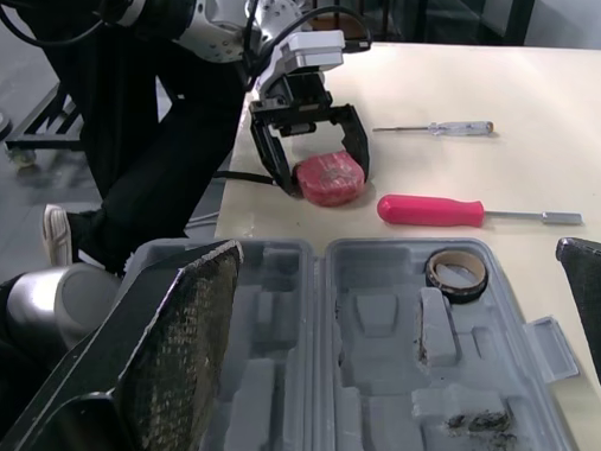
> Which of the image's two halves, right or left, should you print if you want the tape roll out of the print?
left
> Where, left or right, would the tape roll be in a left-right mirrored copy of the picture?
left
